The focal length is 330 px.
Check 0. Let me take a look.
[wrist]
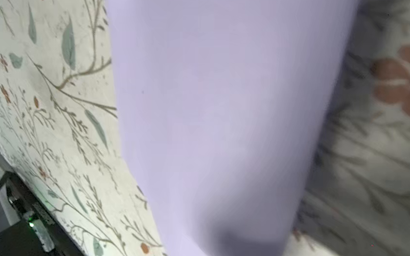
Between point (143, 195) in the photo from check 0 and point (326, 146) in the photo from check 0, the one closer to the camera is point (326, 146) in the photo from check 0.
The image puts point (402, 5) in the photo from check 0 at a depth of 0.063 meters.
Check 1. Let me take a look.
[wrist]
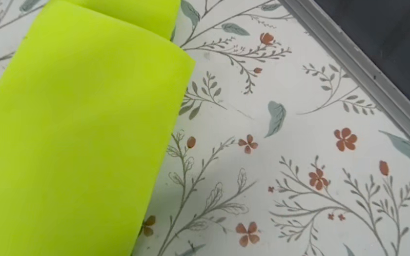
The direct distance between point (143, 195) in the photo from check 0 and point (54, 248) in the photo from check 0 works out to 0.239 meters.
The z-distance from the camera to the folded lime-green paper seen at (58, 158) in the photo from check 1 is 0.194 meters.
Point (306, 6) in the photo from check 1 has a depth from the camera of 0.343 meters.
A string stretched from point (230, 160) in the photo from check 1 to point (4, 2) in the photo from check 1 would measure 0.223 meters.
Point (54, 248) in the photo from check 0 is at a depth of 0.358 meters.
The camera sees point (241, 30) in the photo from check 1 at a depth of 0.275 meters.
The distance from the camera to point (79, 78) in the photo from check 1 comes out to 0.210 meters.
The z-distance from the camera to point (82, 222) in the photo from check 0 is 0.283 meters.
